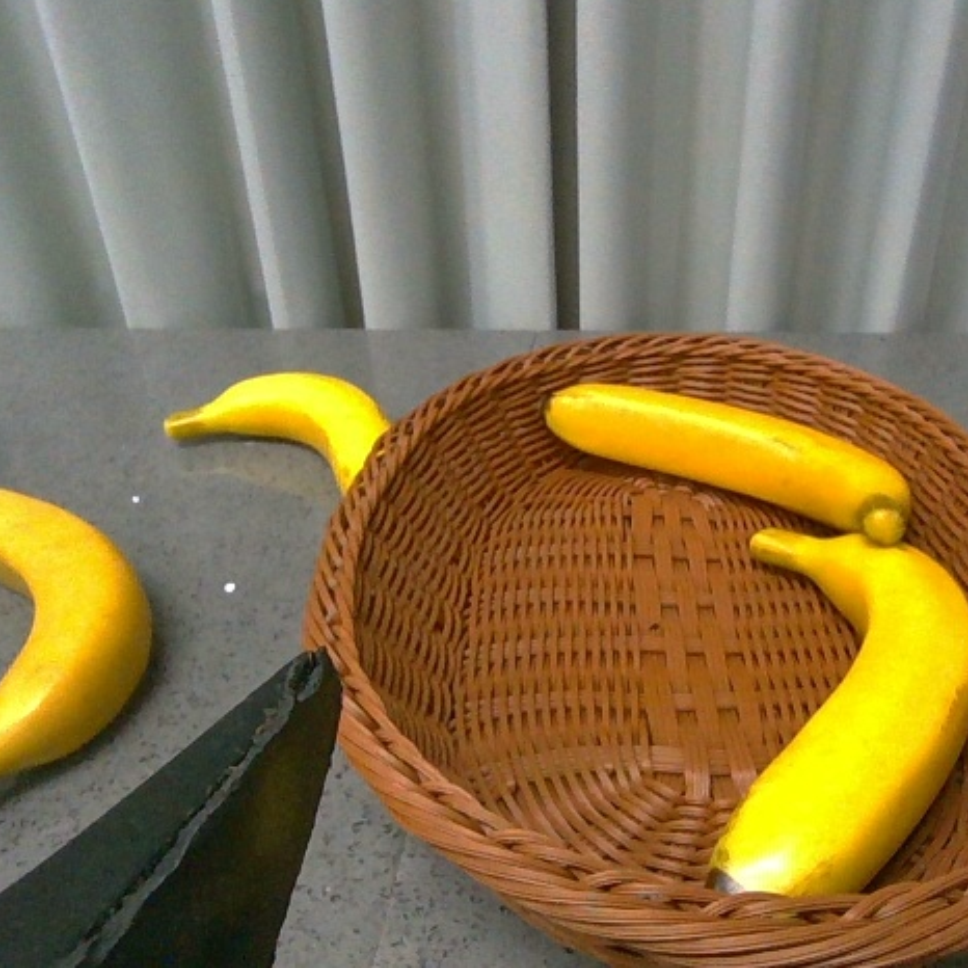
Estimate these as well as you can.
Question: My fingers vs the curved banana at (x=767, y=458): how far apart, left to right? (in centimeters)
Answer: 7.6 centimeters to the right.

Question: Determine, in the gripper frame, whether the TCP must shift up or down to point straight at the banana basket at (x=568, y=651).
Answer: Down.

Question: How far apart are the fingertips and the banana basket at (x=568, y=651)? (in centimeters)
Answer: 22.0 centimeters.

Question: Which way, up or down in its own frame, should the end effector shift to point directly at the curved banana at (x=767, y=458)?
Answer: Down.

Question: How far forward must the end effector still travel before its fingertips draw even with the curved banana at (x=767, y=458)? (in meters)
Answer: 0.255 meters.

